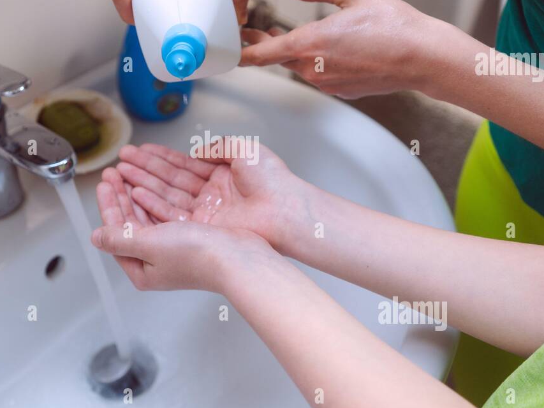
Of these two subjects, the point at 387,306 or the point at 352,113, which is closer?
the point at 387,306

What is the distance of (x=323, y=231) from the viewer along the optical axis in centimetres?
59

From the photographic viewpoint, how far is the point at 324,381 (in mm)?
425

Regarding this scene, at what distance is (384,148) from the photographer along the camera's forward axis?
2.42ft

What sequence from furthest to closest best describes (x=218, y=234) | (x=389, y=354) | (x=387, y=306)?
1. (x=387, y=306)
2. (x=218, y=234)
3. (x=389, y=354)

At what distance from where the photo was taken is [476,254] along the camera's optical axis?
1.79 feet

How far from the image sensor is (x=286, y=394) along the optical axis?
0.65 meters

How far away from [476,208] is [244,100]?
0.26m

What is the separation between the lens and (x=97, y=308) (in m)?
0.72

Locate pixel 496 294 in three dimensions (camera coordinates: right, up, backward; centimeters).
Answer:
(15, -6, -53)

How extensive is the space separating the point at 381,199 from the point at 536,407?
291mm

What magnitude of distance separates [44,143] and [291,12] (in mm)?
497

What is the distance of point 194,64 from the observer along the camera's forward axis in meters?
0.51

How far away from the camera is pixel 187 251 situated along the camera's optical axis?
21.1 inches

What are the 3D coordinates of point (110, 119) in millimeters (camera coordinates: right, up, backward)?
(-160, 84, -737)

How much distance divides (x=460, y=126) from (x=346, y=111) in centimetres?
19

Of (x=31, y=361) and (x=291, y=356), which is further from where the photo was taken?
(x=31, y=361)

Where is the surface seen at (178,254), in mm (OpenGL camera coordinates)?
(-67, -36, -539)

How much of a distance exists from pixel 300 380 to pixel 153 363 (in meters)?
0.28

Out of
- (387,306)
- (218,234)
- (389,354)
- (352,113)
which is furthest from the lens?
(352,113)

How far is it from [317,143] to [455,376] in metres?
0.30

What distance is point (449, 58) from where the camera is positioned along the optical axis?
0.60 m

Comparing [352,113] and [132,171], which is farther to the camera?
[352,113]
